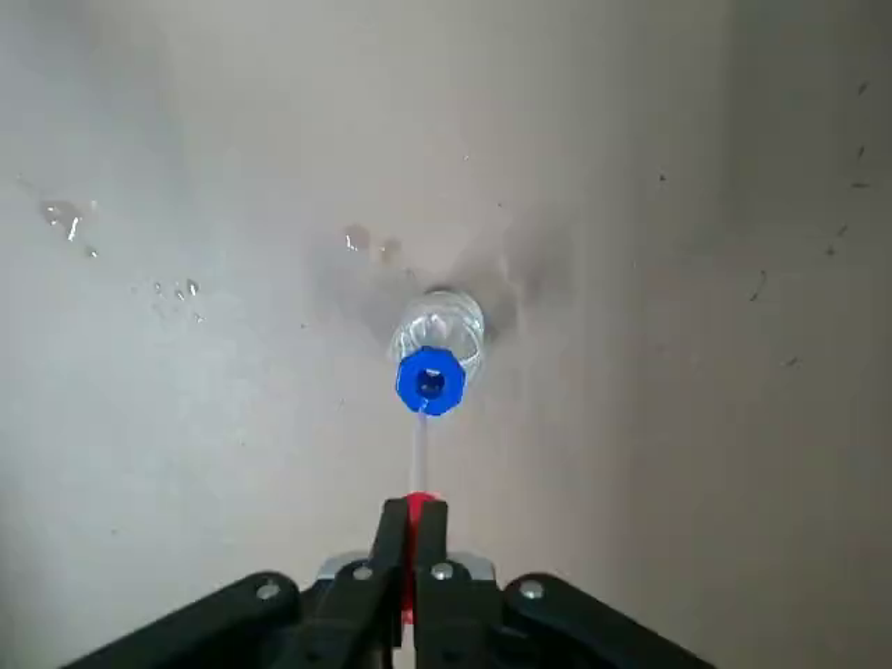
Q: What lateral offset separates the bottle at column 438, row 337 from the gripper's fingertips?
A: Should be 0.3 centimeters right.
Q: I'd like the distance from the camera to the bottle at column 438, row 337.
A: Around 29.3 centimeters.
